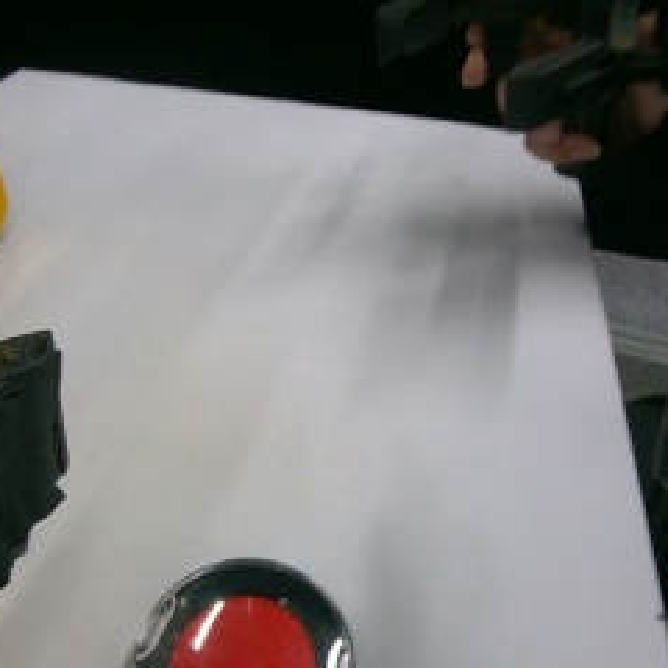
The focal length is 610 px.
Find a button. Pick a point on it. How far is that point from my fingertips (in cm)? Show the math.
Where the fingertips would meet: at (355, 374), depth ≈ 11.4 cm
Button: at (246, 630), depth ≈ 17.3 cm
Ahead = object depth - fingertip depth = 17.3 - 11.4 = 5.9 cm
Right of the fingertips ≈ -2.6 cm
Down from the fingertips ≈ 7.8 cm
Straight-line distance = √(ahead² + right² + down²) = √(5.9² + (-2.6)² + 7.8²) = 10.1 cm
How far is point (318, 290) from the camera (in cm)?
31.6
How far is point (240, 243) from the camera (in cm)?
34.9
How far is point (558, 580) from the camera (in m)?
0.20
